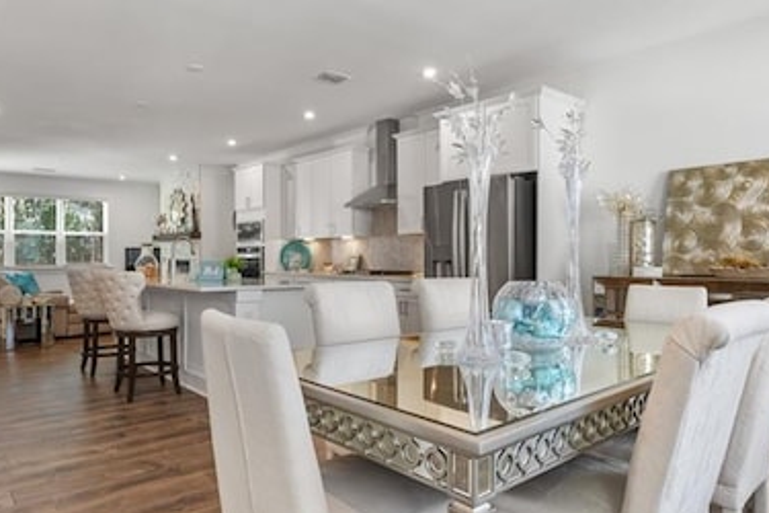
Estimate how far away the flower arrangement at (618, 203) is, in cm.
410.5
